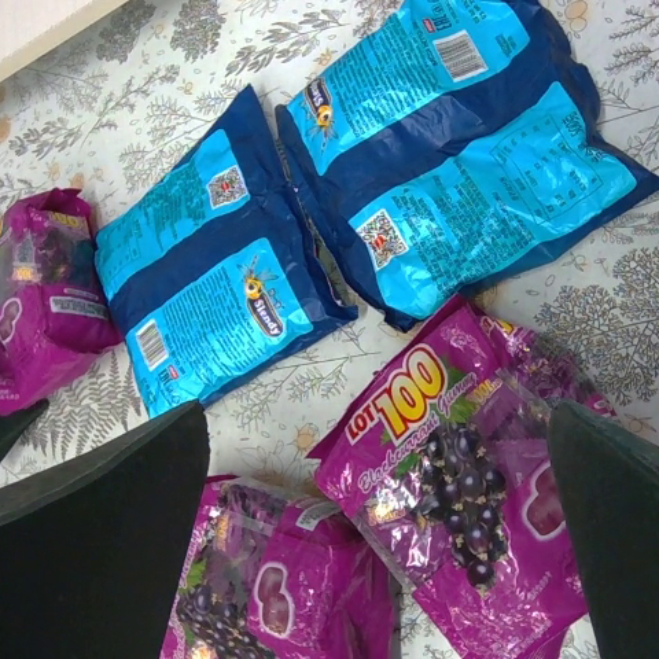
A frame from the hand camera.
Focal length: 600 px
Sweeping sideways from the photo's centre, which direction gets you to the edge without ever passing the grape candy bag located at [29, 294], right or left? right
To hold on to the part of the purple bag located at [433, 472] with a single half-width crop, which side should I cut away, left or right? left
